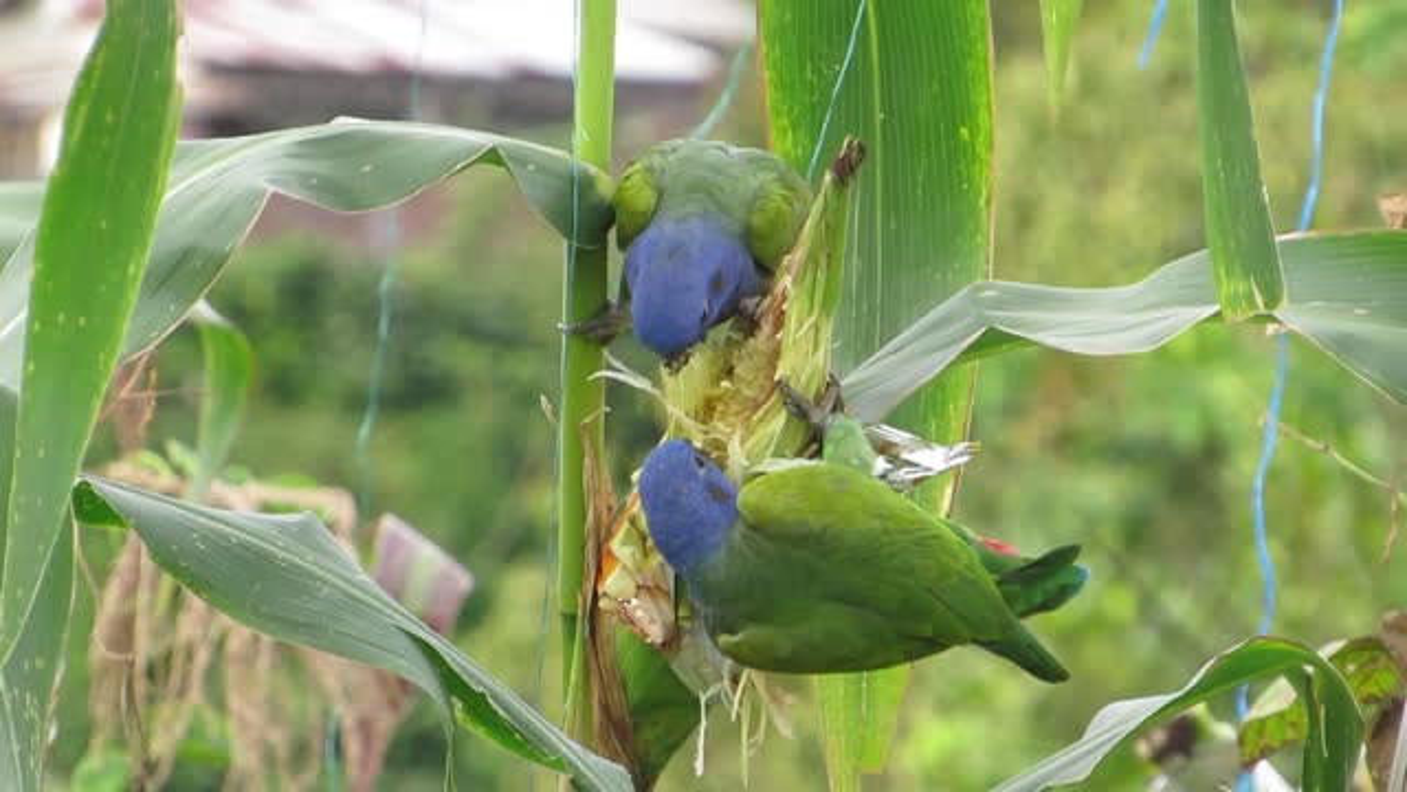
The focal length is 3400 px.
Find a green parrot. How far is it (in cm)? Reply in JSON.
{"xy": [825, 568], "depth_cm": 166.7}
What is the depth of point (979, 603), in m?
1.66
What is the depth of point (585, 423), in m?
1.72
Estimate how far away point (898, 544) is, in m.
1.66
